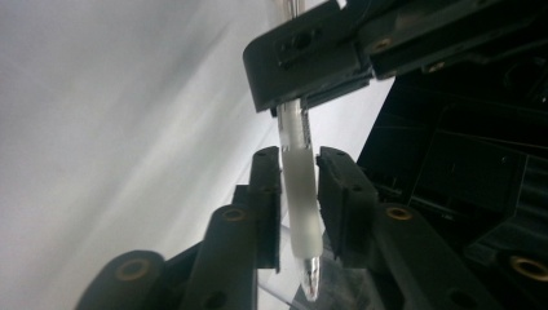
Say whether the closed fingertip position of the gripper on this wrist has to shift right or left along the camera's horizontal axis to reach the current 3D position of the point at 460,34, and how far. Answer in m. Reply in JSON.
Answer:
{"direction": "right", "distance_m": 0.048}

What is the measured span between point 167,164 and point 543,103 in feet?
6.09

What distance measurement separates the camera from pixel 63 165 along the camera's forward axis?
3.51 inches

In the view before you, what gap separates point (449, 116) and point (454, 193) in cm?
42.4

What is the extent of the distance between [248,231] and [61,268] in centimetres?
8.0

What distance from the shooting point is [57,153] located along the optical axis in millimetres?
86

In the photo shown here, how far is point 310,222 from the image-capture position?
91 millimetres

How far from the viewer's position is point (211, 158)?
0.15 metres

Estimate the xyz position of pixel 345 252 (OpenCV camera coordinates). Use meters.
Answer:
(0.020, 0.027, 0.077)

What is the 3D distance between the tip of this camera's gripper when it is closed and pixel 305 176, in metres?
0.02

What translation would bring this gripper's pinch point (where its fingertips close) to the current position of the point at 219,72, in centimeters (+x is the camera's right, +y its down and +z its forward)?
(-3.5, -4.6, 2.2)

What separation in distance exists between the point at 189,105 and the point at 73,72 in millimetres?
48

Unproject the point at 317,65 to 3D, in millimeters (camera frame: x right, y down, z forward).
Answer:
(11, -23, 73)

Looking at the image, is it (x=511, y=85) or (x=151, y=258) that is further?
(x=511, y=85)

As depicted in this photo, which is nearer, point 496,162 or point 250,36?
point 250,36

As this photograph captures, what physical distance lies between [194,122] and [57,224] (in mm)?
65

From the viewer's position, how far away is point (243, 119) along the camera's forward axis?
0.536ft

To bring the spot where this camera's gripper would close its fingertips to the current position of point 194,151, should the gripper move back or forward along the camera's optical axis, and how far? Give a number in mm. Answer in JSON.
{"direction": "forward", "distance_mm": 25}

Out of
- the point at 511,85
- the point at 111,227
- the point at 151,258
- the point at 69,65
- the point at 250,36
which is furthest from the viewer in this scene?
the point at 511,85

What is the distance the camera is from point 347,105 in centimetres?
32.3

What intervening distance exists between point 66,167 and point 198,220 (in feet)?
0.26

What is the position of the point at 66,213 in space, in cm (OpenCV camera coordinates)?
(-7.0, 2.0, 9.5)

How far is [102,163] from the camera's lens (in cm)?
10.0

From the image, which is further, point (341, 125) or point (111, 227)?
point (341, 125)

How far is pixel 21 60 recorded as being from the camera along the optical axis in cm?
7.3

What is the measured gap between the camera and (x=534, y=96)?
138.9 cm

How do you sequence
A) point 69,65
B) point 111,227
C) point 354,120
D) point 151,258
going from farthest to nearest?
point 354,120 → point 111,227 → point 69,65 → point 151,258
